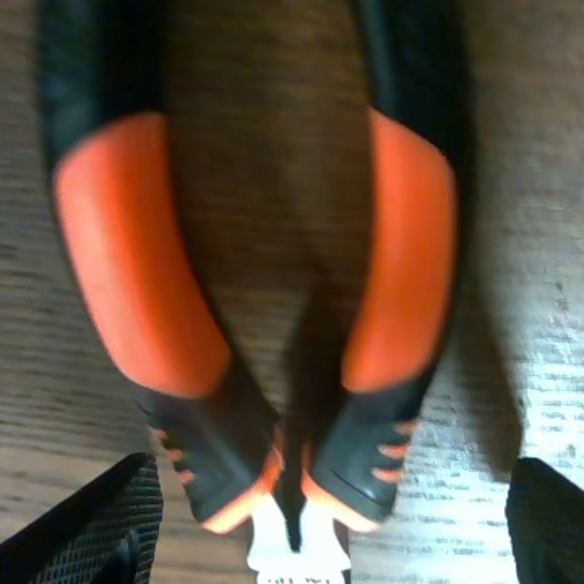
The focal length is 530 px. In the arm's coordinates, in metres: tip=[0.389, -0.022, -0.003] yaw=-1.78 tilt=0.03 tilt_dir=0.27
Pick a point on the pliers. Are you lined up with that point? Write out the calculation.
Pliers: at (213, 419)
Where the gripper would land: (331, 483)
Offset right in the image ≈ -0.018 m
Offset up in the image ≈ 0.021 m
Image right, in the arm's axes = (cos(yaw), sin(yaw)) = (cos(-1.78), sin(-1.78)) = (-0.208, -0.978)
Image up, in the arm's axes = (-sin(yaw), cos(yaw)) = (0.978, -0.208)
Move = offset right × image right + offset up × image up = -0.018 × (-0.208, -0.978) + 0.021 × (0.978, -0.208) = (0.024, 0.013) m
Goal = tip + move = (0.389, -0.022) + (0.024, 0.013) = (0.413, -0.009) m
Length of the move = √(0.024² + 0.013²) = 0.027 m
Lined up (within 0.02 m)? 0.027 ≥ 0.02, so no
